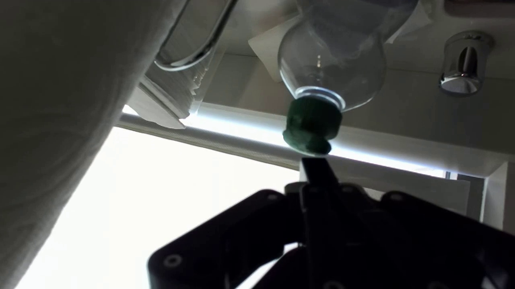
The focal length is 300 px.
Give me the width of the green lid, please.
0.028 m
